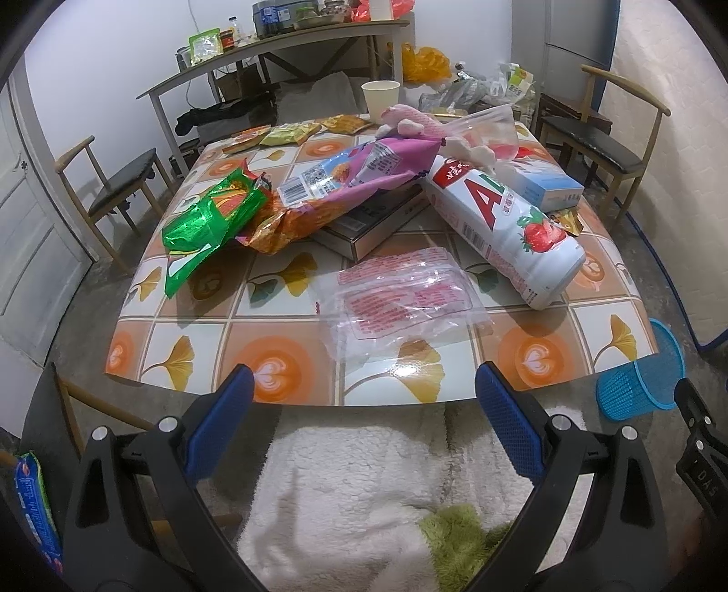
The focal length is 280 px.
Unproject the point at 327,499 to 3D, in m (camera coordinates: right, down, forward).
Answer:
(-0.028, 0.150, 0.159)

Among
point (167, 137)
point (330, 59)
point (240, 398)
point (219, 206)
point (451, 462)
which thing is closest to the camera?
point (240, 398)

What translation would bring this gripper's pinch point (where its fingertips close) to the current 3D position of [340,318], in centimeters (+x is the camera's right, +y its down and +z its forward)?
(-1.9, -1.4, 8.0)

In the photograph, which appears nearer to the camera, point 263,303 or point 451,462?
point 451,462

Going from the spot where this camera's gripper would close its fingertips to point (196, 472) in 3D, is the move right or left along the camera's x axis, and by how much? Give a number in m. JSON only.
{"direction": "left", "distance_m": 0.047}

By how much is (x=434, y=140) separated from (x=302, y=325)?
0.182 meters

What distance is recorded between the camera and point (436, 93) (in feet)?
4.313

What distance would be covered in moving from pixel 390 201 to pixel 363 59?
1.810 meters

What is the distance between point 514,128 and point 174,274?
14.06 inches

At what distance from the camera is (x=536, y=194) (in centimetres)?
23.7

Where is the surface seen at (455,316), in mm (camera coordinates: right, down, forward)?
(65, 19, 195)

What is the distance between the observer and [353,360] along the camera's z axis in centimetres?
19.6

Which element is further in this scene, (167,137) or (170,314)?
(167,137)

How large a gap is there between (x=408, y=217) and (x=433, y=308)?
123 millimetres

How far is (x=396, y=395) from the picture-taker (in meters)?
0.178

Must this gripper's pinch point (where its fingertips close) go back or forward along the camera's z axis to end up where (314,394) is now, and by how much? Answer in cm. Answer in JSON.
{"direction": "forward", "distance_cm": 5.2}

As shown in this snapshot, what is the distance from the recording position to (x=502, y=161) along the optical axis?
0.868 feet

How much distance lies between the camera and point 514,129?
0.221m

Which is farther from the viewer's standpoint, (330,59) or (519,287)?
(330,59)

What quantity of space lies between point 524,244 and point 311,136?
18.34 inches

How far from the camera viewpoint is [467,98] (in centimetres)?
116.0

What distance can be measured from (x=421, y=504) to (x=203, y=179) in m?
0.568

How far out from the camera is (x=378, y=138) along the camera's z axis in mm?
267

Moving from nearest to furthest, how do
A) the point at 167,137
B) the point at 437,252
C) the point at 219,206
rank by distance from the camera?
the point at 437,252 → the point at 219,206 → the point at 167,137

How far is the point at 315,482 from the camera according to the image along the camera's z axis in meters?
0.169

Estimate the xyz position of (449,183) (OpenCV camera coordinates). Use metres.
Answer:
(0.073, -0.093, 0.224)

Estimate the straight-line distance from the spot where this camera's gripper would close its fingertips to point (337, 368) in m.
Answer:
0.069
